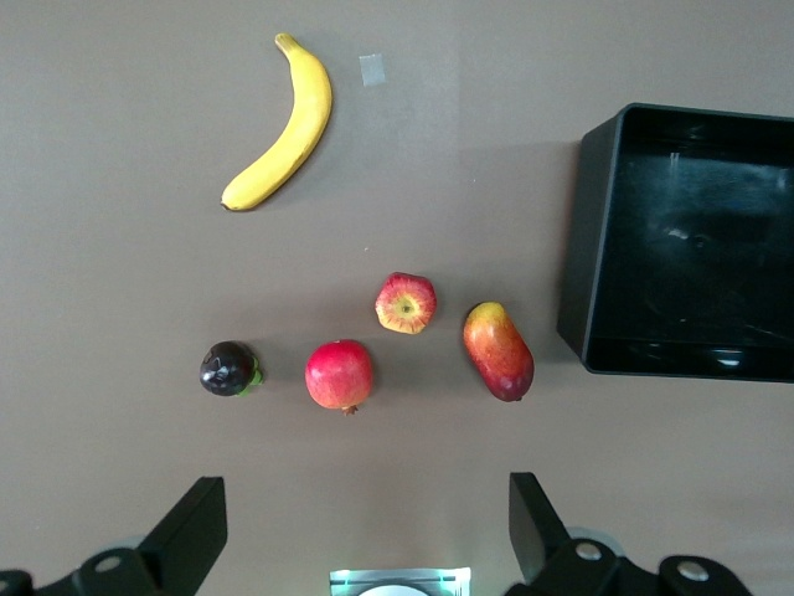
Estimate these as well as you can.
1. In the approach direction, what's the distance between the fingertips and the banana at 268,173? [centimeters]
35.2
2. Determine whether the red fruit at 340,365 is positioned to the right of the gripper in the frame. True or false?
False
3. tcp to the red fruit at 340,365 along the approach axis, how far
[centimeters]
35.9
4. hmm, the elongated red-yellow fruit at 500,354... left of my hand or right?
right
5. Horizontal and vertical move so the jaws point at the banana at 268,173? [centimeters] Use signs: + is right and down.
[-12.8, -16.8]
